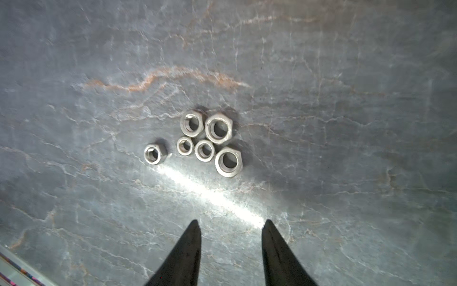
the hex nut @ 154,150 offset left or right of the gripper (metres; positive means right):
-0.075
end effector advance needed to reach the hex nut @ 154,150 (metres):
0.075
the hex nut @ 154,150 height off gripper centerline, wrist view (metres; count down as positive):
-0.008
